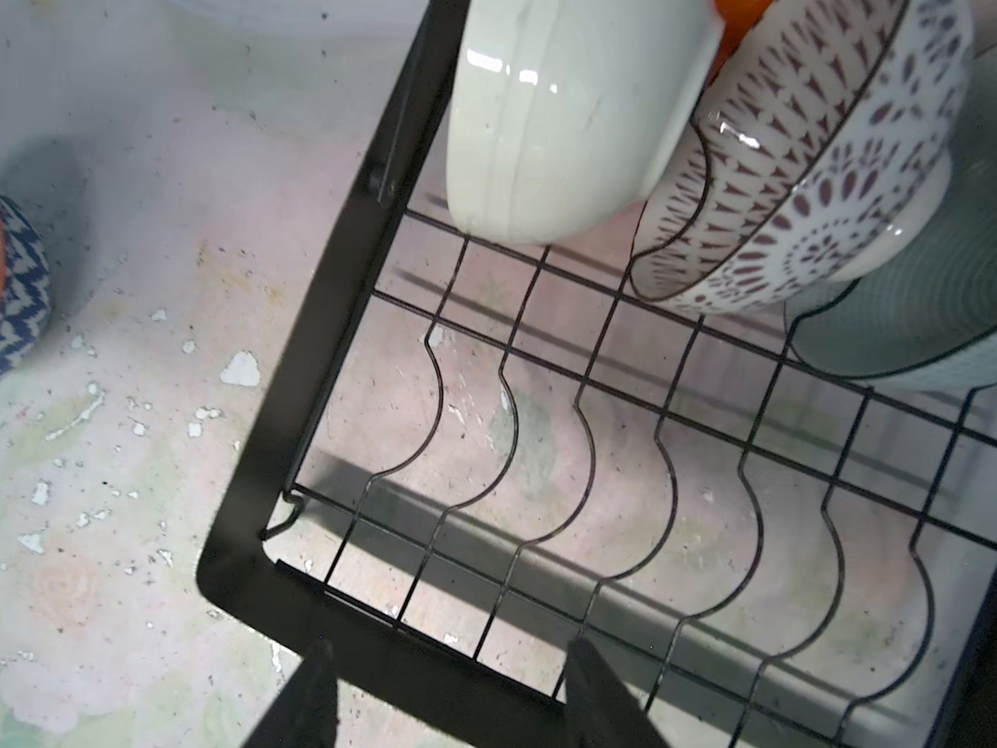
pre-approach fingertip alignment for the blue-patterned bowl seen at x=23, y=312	191 mm to the left and 22 mm up.
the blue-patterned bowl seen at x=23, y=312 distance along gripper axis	143 mm.
